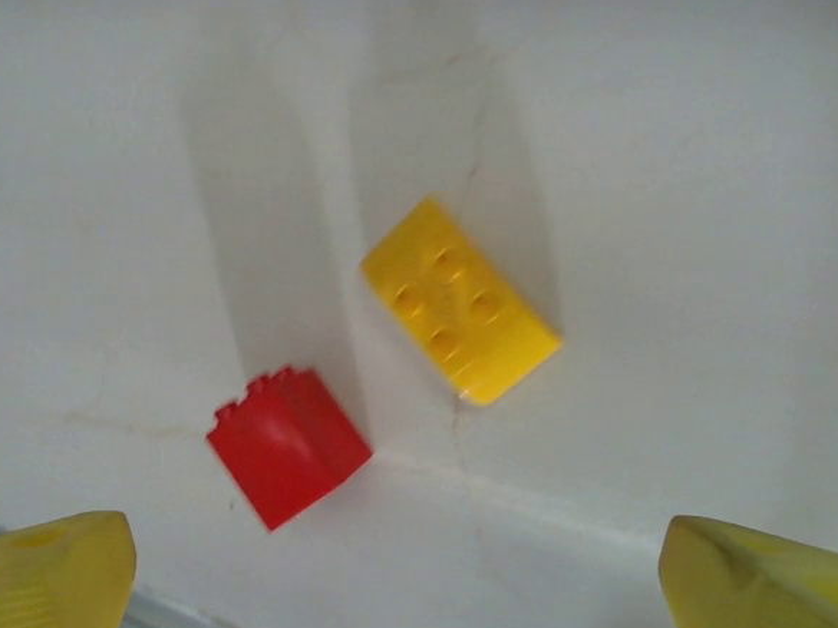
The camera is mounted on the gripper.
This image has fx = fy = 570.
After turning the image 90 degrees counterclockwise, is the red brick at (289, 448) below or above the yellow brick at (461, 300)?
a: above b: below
b
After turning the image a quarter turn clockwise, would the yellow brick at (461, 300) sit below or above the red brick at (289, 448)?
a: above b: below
b
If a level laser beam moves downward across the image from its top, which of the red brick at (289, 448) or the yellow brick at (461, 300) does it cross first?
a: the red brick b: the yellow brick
b
